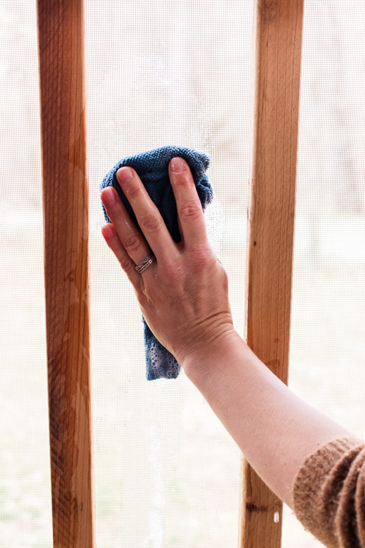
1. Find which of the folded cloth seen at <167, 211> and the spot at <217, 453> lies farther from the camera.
spot at <217, 453>
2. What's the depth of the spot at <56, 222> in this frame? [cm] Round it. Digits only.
54
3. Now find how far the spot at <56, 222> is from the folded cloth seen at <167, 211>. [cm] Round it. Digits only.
11
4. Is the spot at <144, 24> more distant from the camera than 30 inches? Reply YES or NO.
NO
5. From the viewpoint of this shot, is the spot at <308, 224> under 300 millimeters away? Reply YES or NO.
NO
